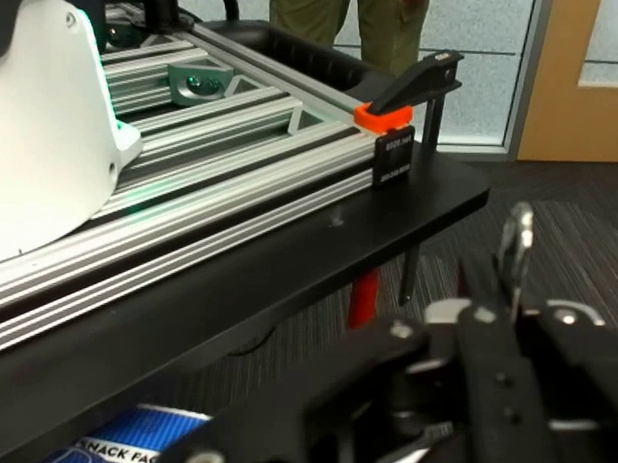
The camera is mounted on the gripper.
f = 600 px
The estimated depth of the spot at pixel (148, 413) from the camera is 32 cm.
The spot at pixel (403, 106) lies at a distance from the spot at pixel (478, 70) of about 187 cm.
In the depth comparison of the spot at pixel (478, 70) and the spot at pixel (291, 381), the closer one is the spot at pixel (291, 381).
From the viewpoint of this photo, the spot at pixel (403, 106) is 42 cm away.
